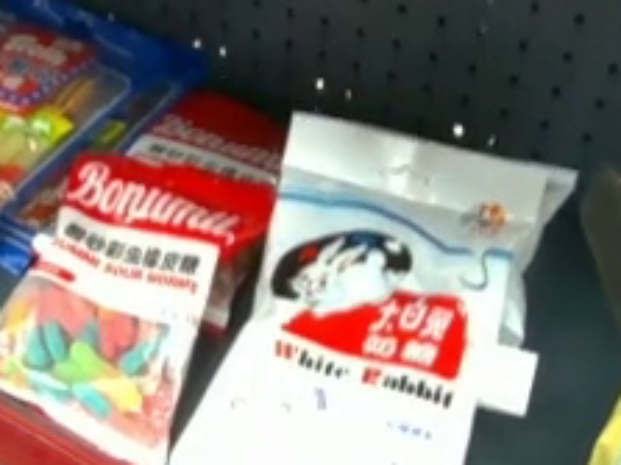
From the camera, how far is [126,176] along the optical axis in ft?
1.680

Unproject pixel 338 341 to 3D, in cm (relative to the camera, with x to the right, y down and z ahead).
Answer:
(1.2, 5.3, 45.5)

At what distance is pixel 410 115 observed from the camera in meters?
0.604

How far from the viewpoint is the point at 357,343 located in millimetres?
455

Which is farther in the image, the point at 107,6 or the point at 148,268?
the point at 107,6

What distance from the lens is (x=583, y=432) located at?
1.577 feet

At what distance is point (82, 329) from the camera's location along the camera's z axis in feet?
1.515

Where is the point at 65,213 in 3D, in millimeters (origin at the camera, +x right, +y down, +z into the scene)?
(-138, -11, 500)

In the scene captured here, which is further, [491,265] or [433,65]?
[433,65]

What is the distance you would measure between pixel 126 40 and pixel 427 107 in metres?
0.210

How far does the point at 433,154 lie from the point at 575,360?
0.132m

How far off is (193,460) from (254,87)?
0.295 metres

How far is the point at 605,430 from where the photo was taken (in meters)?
0.476

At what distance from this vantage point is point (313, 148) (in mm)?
517

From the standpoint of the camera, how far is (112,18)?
0.649 m

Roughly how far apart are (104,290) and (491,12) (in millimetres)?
267

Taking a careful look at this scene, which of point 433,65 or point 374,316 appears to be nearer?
point 374,316

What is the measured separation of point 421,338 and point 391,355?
0.017 m

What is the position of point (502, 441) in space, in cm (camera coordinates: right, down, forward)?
(9.2, 10.3, 47.0)

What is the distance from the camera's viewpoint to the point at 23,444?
0.452 m

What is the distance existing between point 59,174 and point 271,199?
0.449ft
